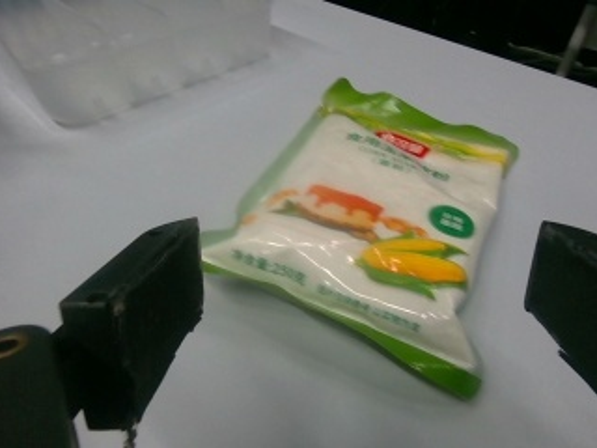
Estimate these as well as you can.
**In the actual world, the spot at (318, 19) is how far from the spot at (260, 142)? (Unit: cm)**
26.9 cm or so.

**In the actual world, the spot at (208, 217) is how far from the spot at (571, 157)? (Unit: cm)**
27.2 cm or so.

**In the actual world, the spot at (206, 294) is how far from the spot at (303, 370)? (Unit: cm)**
6.7 cm or so.

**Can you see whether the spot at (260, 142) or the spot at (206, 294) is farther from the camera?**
The spot at (260, 142), by depth.

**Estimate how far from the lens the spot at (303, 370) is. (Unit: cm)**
The camera is 18.7 cm from the spot at (303, 370).

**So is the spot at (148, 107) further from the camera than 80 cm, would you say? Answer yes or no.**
no

